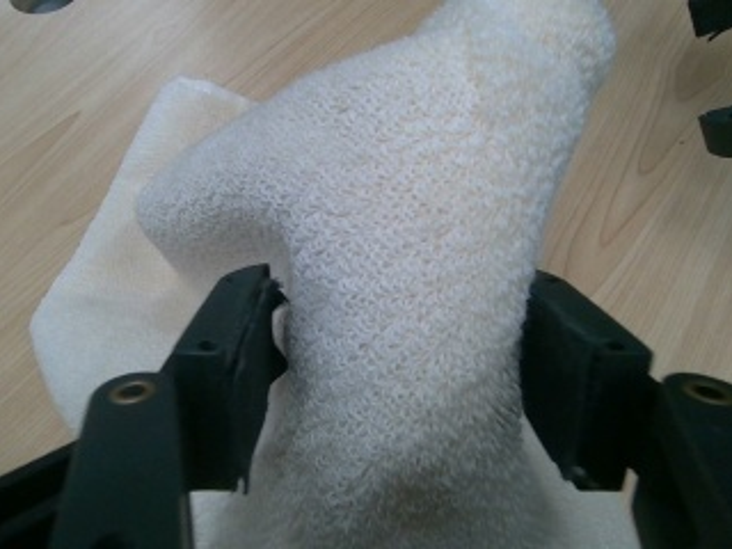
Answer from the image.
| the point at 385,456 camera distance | 8.3 centimetres |
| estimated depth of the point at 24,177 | 25.3 centimetres |
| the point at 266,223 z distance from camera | 10.4 centimetres |
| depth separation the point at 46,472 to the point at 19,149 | 19.8 centimetres |
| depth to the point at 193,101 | 25.0 centimetres |
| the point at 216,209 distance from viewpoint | 11.9 centimetres |
